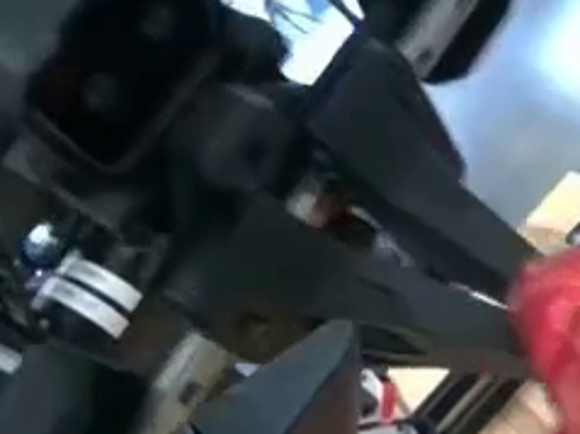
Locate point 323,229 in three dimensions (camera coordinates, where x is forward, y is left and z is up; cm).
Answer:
(19.6, -0.9, -0.3)

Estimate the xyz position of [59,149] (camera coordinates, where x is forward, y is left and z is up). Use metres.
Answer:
(0.168, 0.043, 0.013)

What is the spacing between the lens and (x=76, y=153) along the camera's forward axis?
170 mm

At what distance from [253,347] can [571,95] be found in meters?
2.77

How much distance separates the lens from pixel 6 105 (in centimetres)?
15.8

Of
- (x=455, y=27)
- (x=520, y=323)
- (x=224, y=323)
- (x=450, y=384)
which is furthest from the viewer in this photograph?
(x=450, y=384)

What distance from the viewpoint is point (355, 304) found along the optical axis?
16.5 cm

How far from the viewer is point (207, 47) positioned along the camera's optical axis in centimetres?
18.5

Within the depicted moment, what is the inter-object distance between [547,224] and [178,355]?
734 mm

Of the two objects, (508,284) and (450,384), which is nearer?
(508,284)

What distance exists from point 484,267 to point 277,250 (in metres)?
0.04

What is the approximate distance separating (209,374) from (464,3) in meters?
0.11

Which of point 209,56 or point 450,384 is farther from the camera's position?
point 450,384

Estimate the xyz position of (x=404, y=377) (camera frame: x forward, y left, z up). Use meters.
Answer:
(0.871, -0.127, -0.178)

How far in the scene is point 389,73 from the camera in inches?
6.97

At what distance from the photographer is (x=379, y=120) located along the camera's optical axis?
17.3 centimetres

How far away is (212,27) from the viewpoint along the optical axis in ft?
0.60

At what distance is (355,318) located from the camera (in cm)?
16.5

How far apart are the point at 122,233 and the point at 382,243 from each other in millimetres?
60

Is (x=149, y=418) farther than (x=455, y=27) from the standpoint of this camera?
No

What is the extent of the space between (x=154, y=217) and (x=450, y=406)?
638 millimetres

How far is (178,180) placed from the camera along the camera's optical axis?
18.2 cm

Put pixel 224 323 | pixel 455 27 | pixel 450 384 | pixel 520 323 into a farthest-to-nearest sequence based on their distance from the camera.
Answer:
pixel 450 384 > pixel 455 27 > pixel 224 323 > pixel 520 323
